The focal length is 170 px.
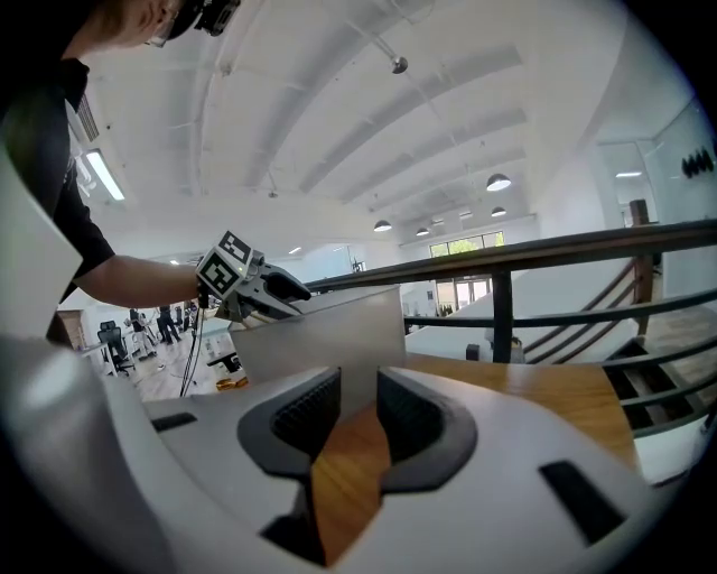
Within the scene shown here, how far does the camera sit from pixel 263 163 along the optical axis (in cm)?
271.4

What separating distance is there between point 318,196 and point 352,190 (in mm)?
1044

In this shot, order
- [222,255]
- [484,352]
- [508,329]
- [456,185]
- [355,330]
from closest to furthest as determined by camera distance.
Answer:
[222,255]
[355,330]
[508,329]
[484,352]
[456,185]

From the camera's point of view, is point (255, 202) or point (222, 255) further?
point (255, 202)

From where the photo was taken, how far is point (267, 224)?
3.80 m

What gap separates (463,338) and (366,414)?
2.02m

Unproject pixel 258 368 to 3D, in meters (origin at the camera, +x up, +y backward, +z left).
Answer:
(-0.104, -0.171, 0.121)

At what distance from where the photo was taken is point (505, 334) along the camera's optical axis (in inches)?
16.18

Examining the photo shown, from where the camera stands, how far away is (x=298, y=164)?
3198mm

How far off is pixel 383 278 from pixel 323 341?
0.50 meters

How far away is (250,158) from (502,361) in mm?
4207

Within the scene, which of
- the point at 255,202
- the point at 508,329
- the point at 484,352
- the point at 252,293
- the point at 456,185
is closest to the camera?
the point at 252,293

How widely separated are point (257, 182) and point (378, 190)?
3.37 metres

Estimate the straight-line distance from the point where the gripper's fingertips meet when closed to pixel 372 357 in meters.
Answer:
0.23

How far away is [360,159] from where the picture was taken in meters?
3.45

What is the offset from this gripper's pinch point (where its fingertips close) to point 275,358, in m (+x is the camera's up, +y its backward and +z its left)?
(-0.049, -0.092, 0.105)

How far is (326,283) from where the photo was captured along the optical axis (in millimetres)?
1020

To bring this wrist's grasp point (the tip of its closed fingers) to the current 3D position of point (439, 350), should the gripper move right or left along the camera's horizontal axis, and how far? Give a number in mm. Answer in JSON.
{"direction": "right", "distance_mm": 1020}

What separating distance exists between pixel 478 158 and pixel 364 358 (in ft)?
17.64

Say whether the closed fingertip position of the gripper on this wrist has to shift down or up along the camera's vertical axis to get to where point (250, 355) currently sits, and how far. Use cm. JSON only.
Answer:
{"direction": "down", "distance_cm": 3.6}

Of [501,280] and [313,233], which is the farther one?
[313,233]

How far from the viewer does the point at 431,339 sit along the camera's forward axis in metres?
1.99

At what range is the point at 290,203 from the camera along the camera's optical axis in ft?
13.60

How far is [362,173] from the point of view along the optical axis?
404.7 cm

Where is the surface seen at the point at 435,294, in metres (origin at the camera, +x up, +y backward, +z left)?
(-0.582, -7.325, -3.514)

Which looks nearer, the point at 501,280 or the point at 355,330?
the point at 355,330

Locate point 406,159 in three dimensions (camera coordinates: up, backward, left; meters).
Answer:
(3.069, -3.603, -1.187)
